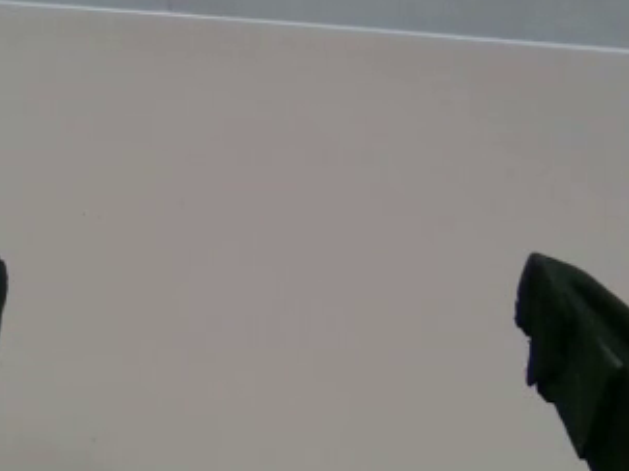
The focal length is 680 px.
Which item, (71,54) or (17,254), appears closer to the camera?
(17,254)

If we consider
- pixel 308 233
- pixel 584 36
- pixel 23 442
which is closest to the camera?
pixel 23 442

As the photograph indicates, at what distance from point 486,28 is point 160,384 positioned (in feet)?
1.75

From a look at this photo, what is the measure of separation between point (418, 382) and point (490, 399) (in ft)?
0.12

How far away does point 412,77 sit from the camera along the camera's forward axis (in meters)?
0.60

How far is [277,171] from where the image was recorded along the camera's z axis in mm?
482

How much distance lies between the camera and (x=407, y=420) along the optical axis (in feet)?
1.12

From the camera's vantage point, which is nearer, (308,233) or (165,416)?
(165,416)

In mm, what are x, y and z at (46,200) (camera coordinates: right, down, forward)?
(-180, -24, 437)

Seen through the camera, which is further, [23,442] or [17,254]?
[17,254]

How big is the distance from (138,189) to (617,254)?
0.31 metres

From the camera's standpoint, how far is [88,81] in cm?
55.4

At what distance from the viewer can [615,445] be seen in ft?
0.32

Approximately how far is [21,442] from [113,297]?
102 mm

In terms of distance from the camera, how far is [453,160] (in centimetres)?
51.0

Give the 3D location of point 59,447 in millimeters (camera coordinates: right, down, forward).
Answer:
(-123, 103, 307)

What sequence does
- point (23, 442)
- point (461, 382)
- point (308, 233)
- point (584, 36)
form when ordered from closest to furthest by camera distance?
point (23, 442)
point (461, 382)
point (308, 233)
point (584, 36)

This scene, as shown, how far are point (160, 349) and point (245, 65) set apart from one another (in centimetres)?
31.5

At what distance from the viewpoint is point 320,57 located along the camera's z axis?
0.61m

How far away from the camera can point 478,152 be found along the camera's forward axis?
0.52 meters

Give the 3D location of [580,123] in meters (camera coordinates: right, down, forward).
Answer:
(0.203, -0.085, 0.565)

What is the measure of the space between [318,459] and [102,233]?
0.659 ft

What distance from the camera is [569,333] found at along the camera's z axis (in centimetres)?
11.0
